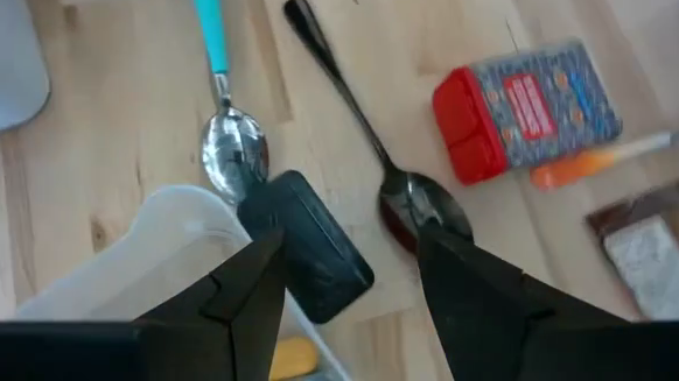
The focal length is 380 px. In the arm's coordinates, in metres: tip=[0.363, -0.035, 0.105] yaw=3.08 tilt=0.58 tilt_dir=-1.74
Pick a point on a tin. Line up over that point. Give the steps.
Tin: at (305, 251)
Going straight down, the gripper lands at: (337, 246)
Error right in the picture ≈ -0.013 m
Error up in the picture ≈ -0.002 m
Picture right, in the arm's axes = (cos(yaw), sin(yaw)) = (cos(3.08), sin(3.08)) = (-0.998, 0.062)
Picture up, in the arm's axes = (-sin(yaw), cos(yaw)) = (-0.062, -0.998)
Move = error right * picture right + error up * picture up = -0.013 * (-0.998, 0.062) + (-0.002) * (-0.062, -0.998) = (0.013, 0.001) m
Target = tip + move = (0.363, -0.035) + (0.013, 0.001) = (0.376, -0.034) m
Distance to move = sqrt(0.013^2 + 0.001^2) = 0.013 m
Already lined up (within 0.02 m)? 0.013 < 0.02, so yes
